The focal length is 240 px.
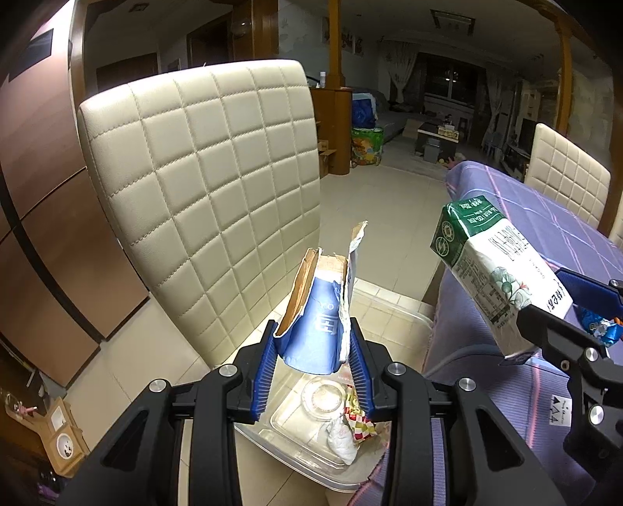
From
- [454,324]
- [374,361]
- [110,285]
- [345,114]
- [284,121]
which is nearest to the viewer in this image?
[374,361]

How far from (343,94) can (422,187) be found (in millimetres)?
1175

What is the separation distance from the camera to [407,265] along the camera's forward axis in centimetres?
131.4

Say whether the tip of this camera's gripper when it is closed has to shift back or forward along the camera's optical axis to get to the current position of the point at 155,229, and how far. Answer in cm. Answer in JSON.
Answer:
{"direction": "forward", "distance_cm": 10.2}

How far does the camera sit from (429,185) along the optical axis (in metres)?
2.147

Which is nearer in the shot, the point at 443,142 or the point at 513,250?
the point at 513,250

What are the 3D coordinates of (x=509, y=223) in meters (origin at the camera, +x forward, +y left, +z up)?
(0.113, -0.127, 0.026)

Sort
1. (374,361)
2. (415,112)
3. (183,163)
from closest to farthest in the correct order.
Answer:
(374,361) < (183,163) < (415,112)

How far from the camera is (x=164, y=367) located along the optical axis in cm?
85.2

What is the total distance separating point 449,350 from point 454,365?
0.084 ft

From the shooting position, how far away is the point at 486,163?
3036 mm

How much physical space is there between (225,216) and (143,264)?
0.142 m

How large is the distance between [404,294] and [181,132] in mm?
1173

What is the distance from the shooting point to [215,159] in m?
0.283

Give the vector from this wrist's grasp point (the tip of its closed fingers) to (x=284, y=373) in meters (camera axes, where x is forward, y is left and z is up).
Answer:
(0.301, 0.054, -0.179)

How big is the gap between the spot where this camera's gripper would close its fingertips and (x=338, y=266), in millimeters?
37

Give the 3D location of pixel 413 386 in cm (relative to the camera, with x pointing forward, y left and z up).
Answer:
(6.7, -3.4, -4.1)

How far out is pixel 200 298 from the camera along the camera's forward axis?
0.329 metres

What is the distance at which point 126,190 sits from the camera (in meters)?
0.186

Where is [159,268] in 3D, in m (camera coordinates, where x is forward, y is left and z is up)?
(0.250, 0.186, -0.005)

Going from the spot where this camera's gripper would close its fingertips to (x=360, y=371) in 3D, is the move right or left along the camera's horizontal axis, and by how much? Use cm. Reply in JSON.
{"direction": "right", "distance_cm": 1.9}

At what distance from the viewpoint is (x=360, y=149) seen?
7.665 feet

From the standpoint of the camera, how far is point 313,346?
10.7cm

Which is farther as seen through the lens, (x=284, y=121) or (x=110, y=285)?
(x=110, y=285)

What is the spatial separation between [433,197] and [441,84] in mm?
4551

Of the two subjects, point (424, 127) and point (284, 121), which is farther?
point (424, 127)

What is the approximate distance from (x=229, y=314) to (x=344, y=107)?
2099 millimetres
